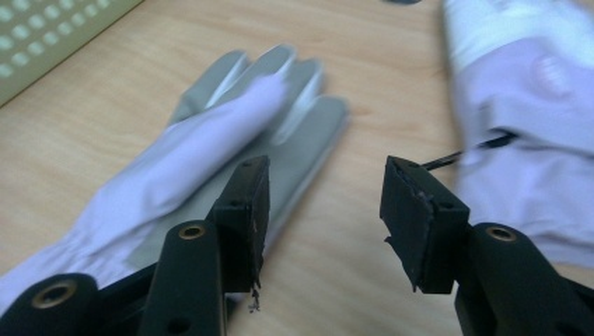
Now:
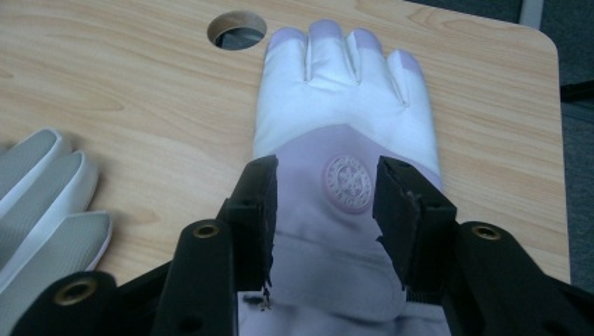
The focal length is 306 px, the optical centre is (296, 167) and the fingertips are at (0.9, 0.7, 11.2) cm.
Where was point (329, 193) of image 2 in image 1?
[539, 81]
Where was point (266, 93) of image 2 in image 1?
[460, 22]
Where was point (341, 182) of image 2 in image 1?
[547, 74]
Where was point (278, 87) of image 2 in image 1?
[472, 16]
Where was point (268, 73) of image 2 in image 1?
[456, 11]
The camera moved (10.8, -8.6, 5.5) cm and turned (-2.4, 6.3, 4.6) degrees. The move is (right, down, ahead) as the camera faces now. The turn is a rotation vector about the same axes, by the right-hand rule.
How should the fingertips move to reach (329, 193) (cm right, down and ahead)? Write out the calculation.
In image 1: (539, 81)
Lens distortion: small
Corrected for the turn = (539, 81) rotated by (2.4, -6.3, -4.6) degrees = (484, 57)
Parallax in x = 484 - 329 = 155 px
Pixels from centre = 484 - 296 = 188 px
Depth = (focal length * move right - pixels from centre * move ahead) / parallax = (306 * 10.8 - 188 * 5.5) / 155 = (3304.8 - 1034) / 155 = 2270.8 / 155 = 14.7 cm
Right of the camera = (x - centre x) * depth / focal length = (329 - 296) * 14.7 / 306 = 1.6 cm
Down from the camera = (y - centre y) * depth / focal length = (193 - 167) * 14.7 / 306 = 1.2 cm
Offset = (right, down, depth) - fingertips = (1.6, 1.2, 14.7) - (0.9, 0.7, 11.2) = (0.7, 0.5, 3.5) cm
If I closed now, would that point be between the fingertips? no
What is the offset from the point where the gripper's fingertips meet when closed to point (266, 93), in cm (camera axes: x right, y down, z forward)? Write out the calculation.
In image 1: (460, 22)
Lens distortion: small
Corrected for the turn = (460, 22) rotated by (2.4, -6.3, -4.6) degrees = (410, 2)
Parallax in x = 410 - 266 = 144 px
Pixels from centre = 410 - 296 = 114 px
Depth = (focal length * move right - pixels from centre * move ahead) / parallax = (306 * 10.8 - 114 * 5.5) / 144 = (3304.8 - 627) / 144 = 2677.8 / 144 = 18.6 cm
Right of the camera = (x - centre x) * depth / focal length = (266 - 296) * 18.6 / 306 = -1.8 cm
Down from the camera = (y - centre y) * depth / focal length = (93 - 167) * 18.6 / 306 = -4.5 cm
Offset = (right, down, depth) - fingertips = (-1.8, -4.5, 18.6) - (0.9, 0.7, 11.2) = (-2.7, -5.2, 7.4) cm
If I closed now, would that point be between the fingertips? no
